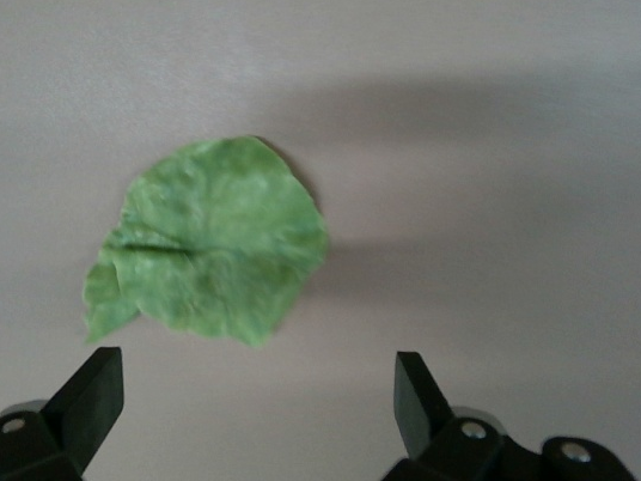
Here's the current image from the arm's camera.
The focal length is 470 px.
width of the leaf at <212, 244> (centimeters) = 12.6
